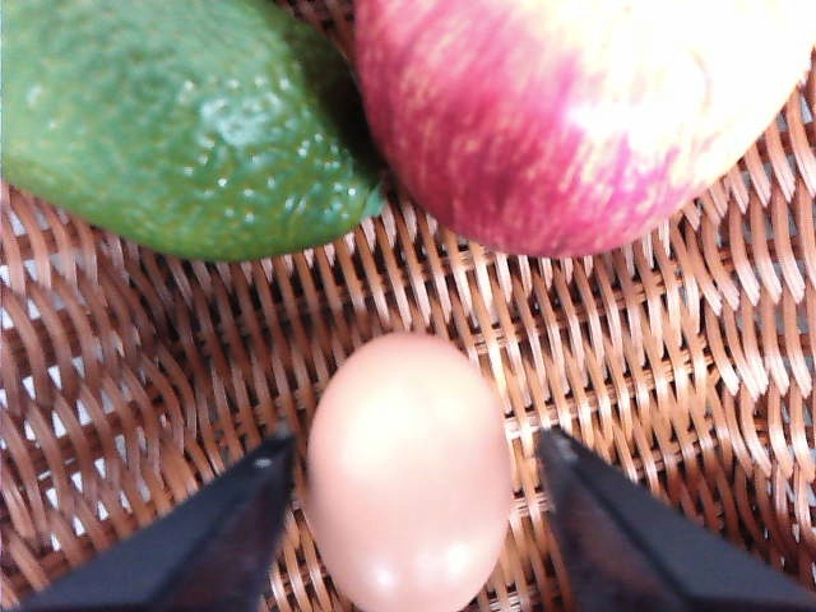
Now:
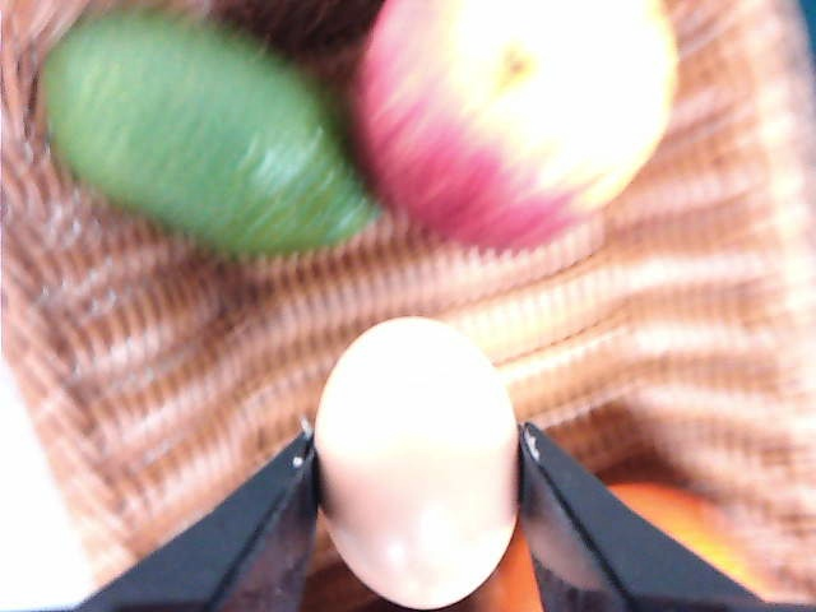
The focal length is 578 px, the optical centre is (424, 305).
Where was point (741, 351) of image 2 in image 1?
out of view
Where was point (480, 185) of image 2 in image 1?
[538, 133]
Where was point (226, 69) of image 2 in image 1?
out of view
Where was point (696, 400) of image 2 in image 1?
[811, 462]
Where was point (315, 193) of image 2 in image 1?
[287, 165]
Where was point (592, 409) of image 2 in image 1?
[661, 471]
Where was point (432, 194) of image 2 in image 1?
[461, 153]
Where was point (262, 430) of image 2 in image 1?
hidden
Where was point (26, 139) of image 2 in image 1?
out of view
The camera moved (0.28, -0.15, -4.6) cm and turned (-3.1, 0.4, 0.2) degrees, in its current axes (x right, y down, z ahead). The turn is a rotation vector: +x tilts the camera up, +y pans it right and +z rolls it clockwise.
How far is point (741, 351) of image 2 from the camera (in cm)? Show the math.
Match in image 1: out of view, so can't triangulate
Estimated depth ≈ 16.0 cm
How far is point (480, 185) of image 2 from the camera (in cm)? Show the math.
Match in image 1: (538, 133)
Lens distortion: small
Corrected for the turn = (538, 133) rotated by (3.1, -0.4, -0.2) degrees = (535, 98)
Shift in y = 98 − 185 = -87 px
Pixels from centre = 98 − 305 = -207 px
Depth = (focal length × move down − pixels from centre × move ahead) ÷ shift = (578 × (-0.15) − (-207) × (-4.6)) ÷ (-87) = (-86.7 − 952.2) ÷ (-87) = -1038.9 ÷ (-87) = 11.9 cm
